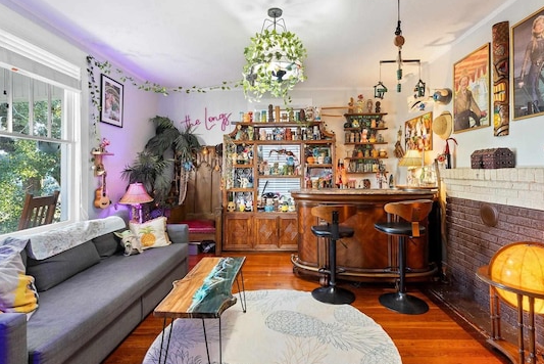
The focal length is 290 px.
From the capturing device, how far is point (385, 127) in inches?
197

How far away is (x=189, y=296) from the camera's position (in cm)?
201

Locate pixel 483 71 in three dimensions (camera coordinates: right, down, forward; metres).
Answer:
(2.12, -1.11, 2.79)

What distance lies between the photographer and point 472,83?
2.97 m

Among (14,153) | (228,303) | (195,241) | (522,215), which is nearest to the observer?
(228,303)

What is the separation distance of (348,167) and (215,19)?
3305 mm

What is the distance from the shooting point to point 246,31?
2.99 meters

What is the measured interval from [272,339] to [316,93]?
13.6 ft

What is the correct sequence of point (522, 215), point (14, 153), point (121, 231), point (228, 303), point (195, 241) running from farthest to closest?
point (195, 241) → point (121, 231) → point (14, 153) → point (522, 215) → point (228, 303)

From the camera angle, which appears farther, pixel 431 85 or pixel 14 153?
pixel 431 85

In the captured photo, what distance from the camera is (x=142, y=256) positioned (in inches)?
122

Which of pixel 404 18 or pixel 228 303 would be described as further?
pixel 404 18

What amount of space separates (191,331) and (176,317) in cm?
84

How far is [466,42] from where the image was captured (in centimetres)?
305

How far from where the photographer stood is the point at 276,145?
16.4 feet

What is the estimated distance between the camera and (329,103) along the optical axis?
5.19 m

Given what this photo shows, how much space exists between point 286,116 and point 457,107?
259 cm

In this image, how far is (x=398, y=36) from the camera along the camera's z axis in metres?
2.52

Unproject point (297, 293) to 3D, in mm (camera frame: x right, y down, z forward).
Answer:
(280, 1215, 3156)

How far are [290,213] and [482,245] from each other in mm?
2621

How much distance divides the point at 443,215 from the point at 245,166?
2.98m

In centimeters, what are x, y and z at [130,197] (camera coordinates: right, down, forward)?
(-191, 21, 388)

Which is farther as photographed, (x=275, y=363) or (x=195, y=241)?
(x=195, y=241)
